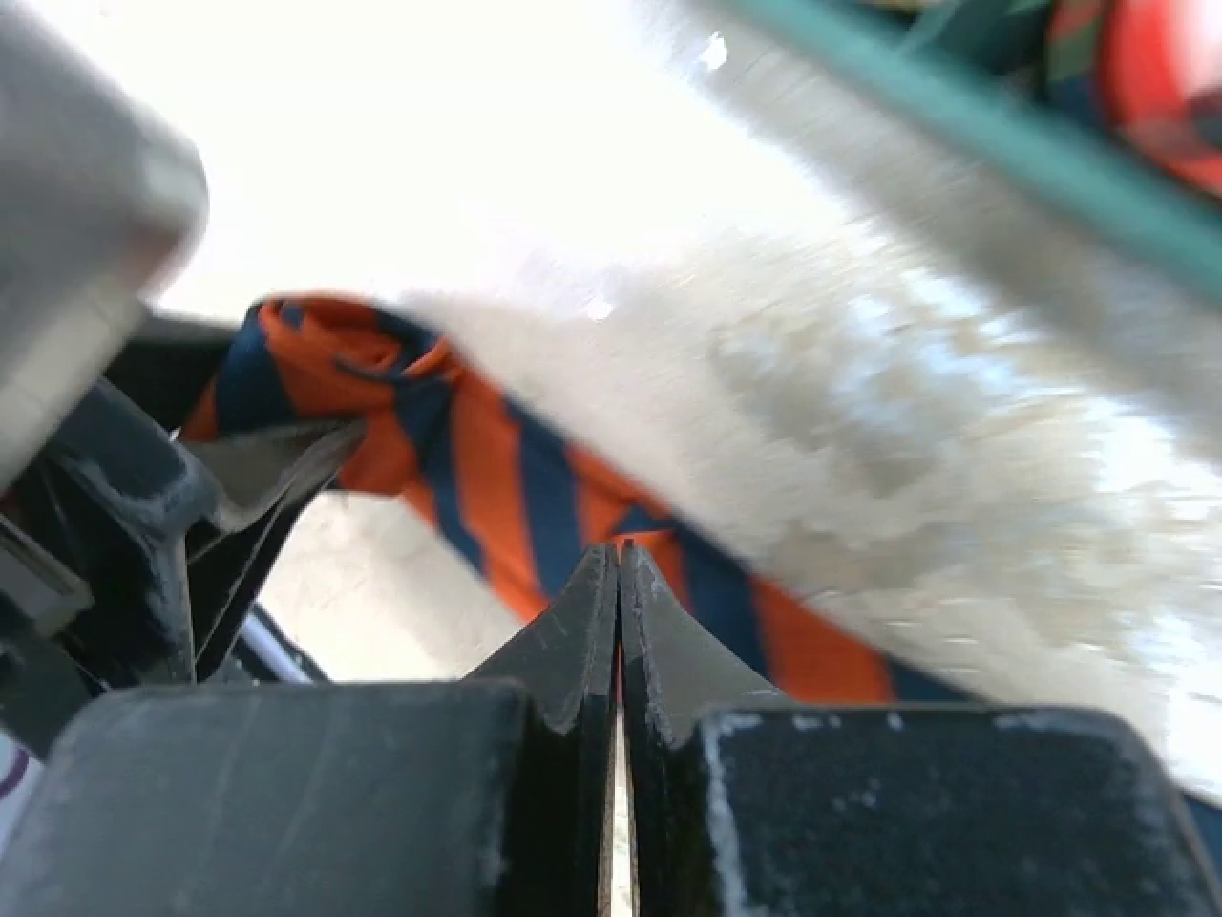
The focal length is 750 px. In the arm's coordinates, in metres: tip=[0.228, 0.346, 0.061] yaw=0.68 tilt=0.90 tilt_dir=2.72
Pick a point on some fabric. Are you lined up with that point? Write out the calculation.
Fabric: pixel (520, 497)
Where the gripper would land if it went straight down: (717, 523)
Error right in the image: about -0.058 m
Error up in the image: about 0.003 m
Image right, in the arm's axes = (cos(yaw), sin(yaw)) = (cos(0.68), sin(0.68)) = (0.778, 0.629)
Image up, in the arm's axes = (-sin(yaw), cos(yaw)) = (-0.629, 0.778)
Move = error right * image right + error up * image up = -0.058 * (0.778, 0.629) + 0.003 * (-0.629, 0.778) = (-0.047, -0.034) m
Goal = tip + move = (0.228, 0.346) + (-0.047, -0.034) = (0.181, 0.312) m
Distance to move = sqrt((-0.047)^2 + (-0.034)^2) = 0.058 m
Lined up (within 0.02 m)? 0.058 >= 0.02, so no
